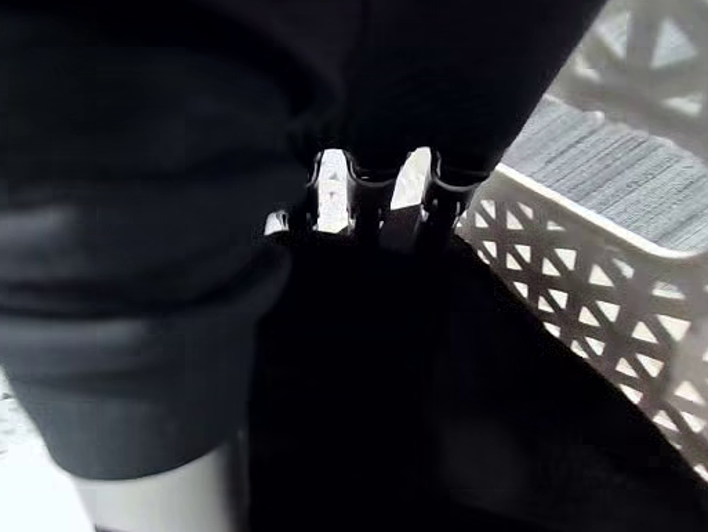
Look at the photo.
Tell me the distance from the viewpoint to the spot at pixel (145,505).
6.1 cm
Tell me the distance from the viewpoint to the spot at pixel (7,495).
21.7 cm
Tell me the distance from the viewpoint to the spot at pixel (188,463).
6.1 cm
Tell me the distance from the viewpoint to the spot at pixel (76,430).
5.6 cm
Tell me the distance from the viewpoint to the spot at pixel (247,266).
6.2 cm
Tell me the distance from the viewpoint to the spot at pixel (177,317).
5.2 cm
